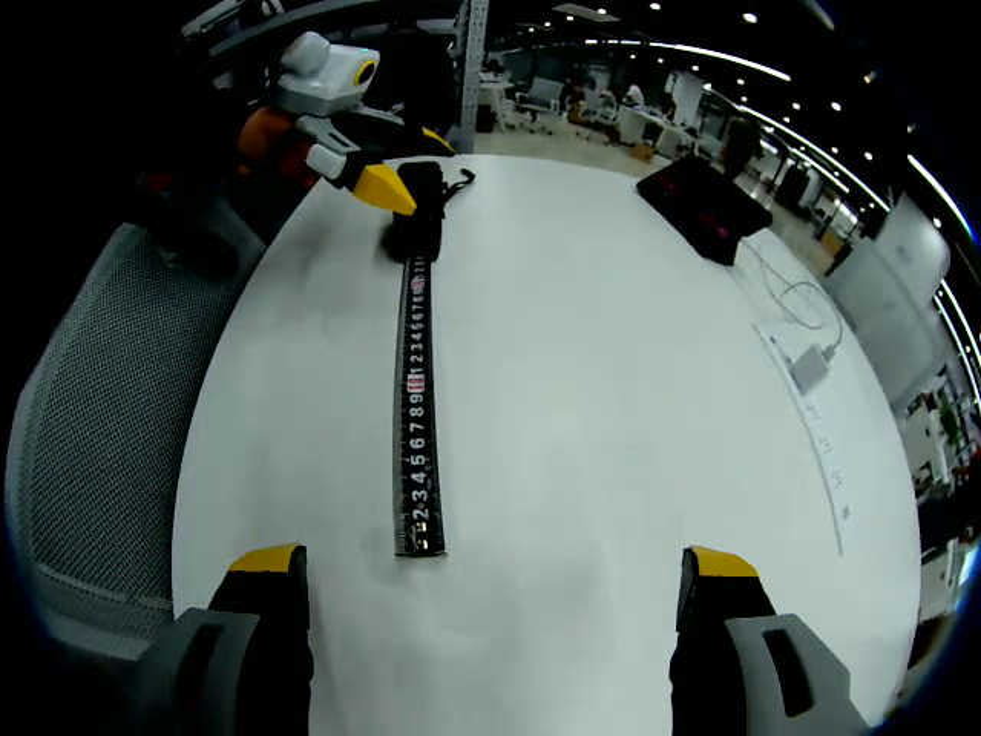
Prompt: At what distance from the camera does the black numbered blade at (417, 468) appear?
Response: 6.6 in

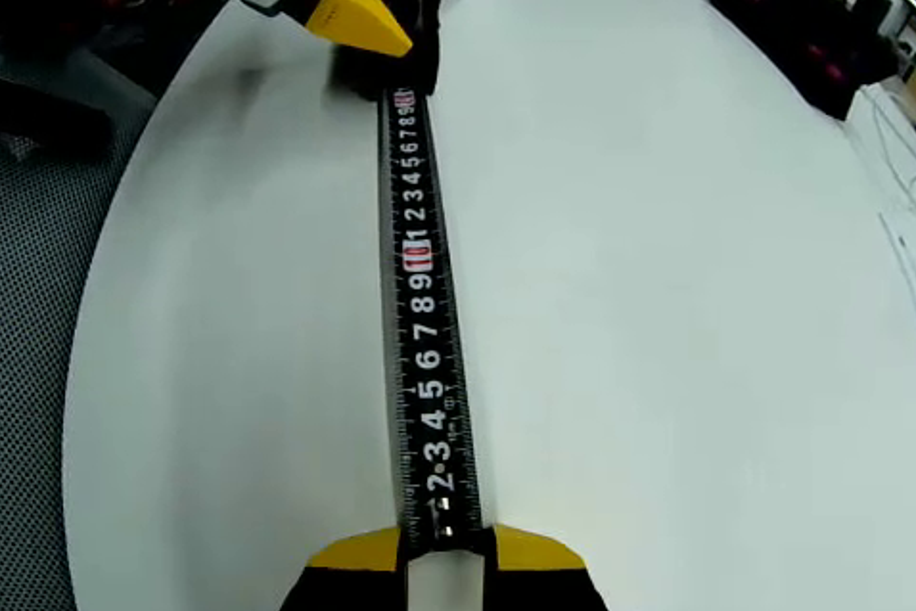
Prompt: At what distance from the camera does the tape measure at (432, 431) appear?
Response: 4.7 in

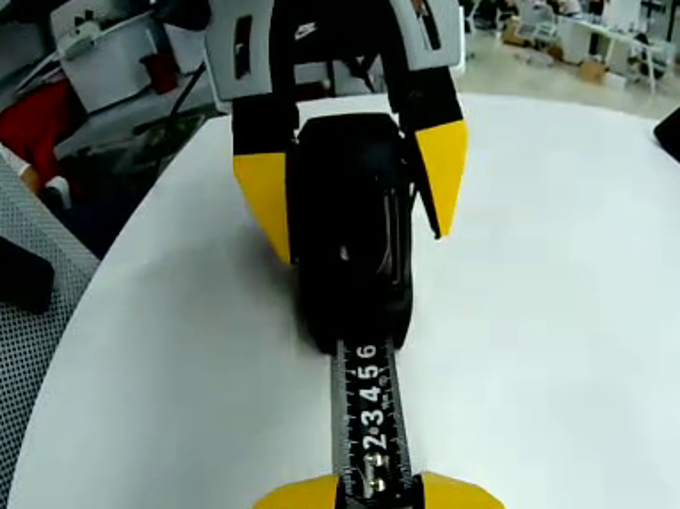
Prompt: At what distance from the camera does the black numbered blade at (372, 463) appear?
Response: 4.7 in

